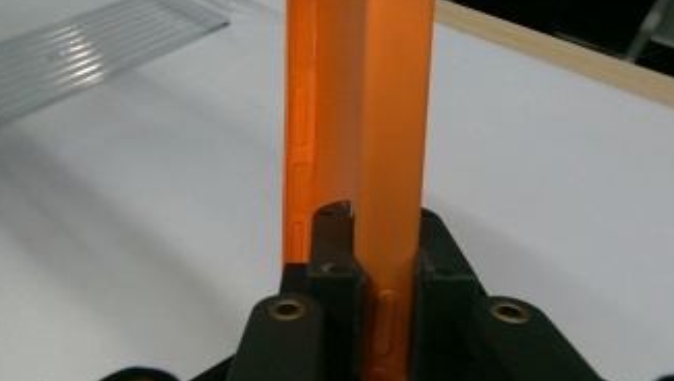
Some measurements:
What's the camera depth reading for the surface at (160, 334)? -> about 18.0 cm
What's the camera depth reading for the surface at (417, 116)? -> about 7.1 cm
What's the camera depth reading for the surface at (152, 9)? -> about 37.8 cm
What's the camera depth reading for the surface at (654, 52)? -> about 165.0 cm
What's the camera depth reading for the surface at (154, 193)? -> about 23.5 cm
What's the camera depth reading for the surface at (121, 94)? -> about 29.4 cm
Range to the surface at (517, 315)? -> about 6.9 cm
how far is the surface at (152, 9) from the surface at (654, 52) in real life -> about 184.7 cm
